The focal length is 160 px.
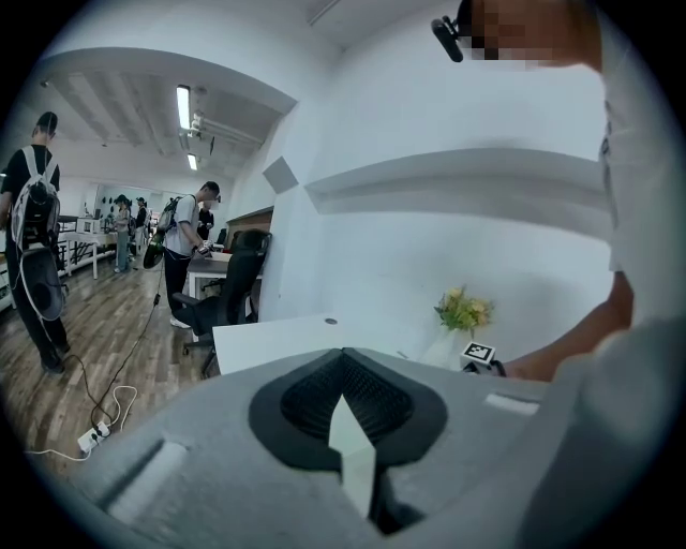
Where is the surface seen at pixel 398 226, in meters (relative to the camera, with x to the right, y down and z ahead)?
(0.233, -0.196, 0.654)

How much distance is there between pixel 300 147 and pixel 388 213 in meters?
0.718

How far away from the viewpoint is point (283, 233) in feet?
3.315

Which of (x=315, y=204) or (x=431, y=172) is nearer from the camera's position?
(x=431, y=172)

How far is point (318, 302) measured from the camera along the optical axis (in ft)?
3.297

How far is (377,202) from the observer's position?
729 millimetres

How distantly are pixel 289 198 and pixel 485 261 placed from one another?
3.583 ft

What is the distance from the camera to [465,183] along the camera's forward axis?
0.458 metres

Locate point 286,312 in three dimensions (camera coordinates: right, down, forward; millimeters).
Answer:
(-377, 265, 1028)

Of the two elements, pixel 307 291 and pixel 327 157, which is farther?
pixel 307 291

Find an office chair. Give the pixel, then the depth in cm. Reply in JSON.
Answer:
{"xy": [232, 288], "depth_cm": 91.3}

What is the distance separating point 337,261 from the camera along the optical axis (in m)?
0.907

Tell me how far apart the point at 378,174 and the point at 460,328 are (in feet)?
2.198

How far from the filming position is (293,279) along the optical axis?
1015 millimetres

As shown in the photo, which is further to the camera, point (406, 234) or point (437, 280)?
point (406, 234)

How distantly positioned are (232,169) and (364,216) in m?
5.412

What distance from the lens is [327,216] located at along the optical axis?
0.988 m

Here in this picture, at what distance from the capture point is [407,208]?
0.624 m
